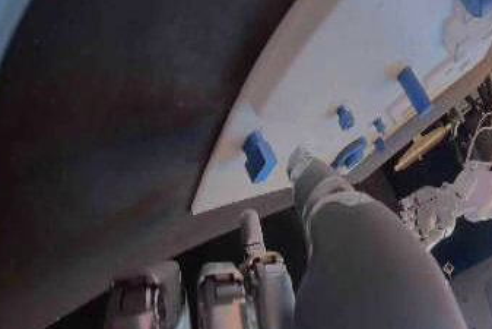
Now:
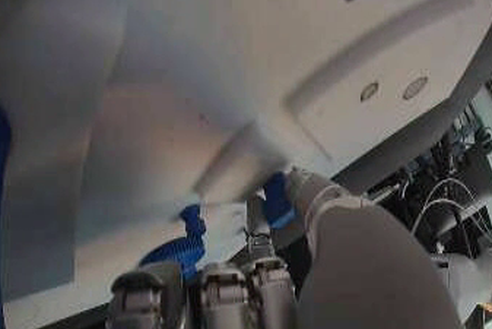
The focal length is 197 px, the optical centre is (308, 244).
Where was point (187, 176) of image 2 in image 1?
[390, 101]
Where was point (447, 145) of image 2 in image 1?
[490, 85]
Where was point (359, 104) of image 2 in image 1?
[444, 75]
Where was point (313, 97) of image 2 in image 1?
[432, 75]
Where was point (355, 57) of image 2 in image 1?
[446, 62]
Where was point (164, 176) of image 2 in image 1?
[387, 99]
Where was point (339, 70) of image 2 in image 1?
[441, 67]
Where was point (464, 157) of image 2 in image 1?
out of view
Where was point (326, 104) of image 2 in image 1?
[435, 77]
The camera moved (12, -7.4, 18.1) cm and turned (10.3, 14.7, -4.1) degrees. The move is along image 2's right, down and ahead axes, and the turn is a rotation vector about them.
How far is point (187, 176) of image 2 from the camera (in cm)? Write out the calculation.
In image 1: (390, 101)
Lens distortion: too large to triangulate
Estimated depth ≈ 9.1 cm
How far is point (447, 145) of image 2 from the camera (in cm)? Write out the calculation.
In image 1: (490, 85)
Lens distortion: too large to triangulate
Estimated depth ≈ 50.8 cm
